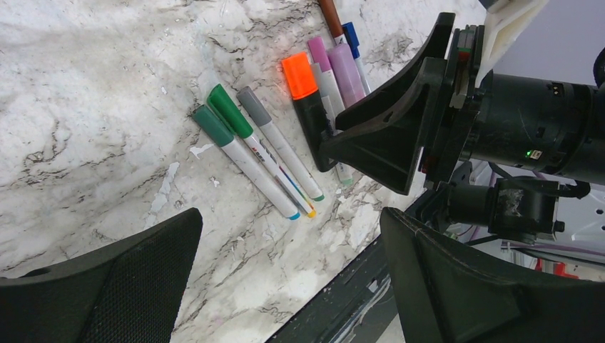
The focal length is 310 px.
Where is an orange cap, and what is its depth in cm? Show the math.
Pixel: (297, 67)
Edges: (292, 56), (306, 96)
Size in the image = sqrt((306 - 292)**2 + (96 - 56)**2) = 42 px
Real size ~ 3.4 cm
Depth = focal length * real size / size in the image = 310 * 3.4 / 42 = 25.1 cm
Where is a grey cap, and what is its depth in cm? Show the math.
Pixel: (250, 103)
Edges: (241, 89), (265, 123)
Size in the image = sqrt((265 - 241)**2 + (123 - 89)**2) = 42 px
Real size ~ 3.0 cm
Depth = focal length * real size / size in the image = 310 * 3.0 / 42 = 22.1 cm
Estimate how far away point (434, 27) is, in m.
0.20
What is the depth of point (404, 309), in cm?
11.6
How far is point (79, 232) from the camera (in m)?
0.17
